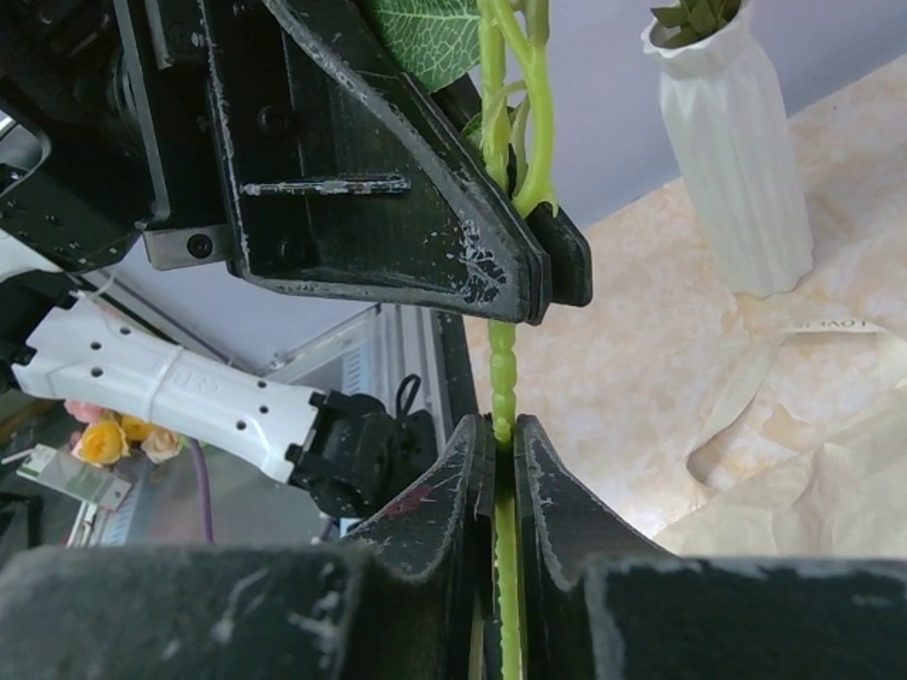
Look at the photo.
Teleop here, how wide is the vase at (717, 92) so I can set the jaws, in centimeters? approximately 7.6 centimeters
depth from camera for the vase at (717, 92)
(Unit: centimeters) approximately 38.5 centimeters
